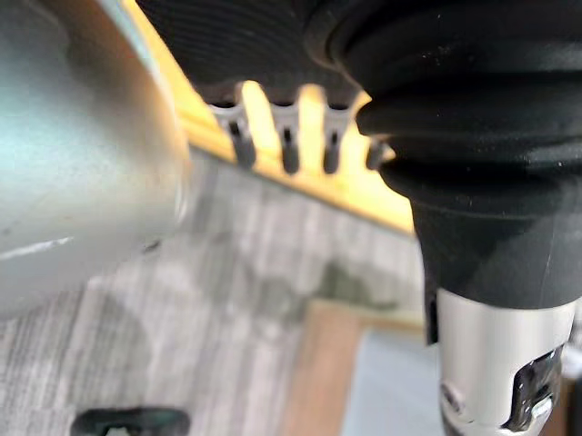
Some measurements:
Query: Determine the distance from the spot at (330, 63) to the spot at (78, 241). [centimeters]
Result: 9.9 cm
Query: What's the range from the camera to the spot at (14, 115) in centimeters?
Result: 6.9 cm
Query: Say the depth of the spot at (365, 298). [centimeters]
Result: 78.4 cm
